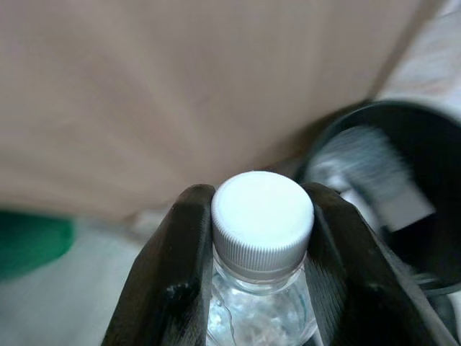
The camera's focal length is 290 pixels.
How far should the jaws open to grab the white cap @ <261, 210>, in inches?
1.0 in
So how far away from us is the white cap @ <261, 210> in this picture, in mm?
Roughly 80 mm.
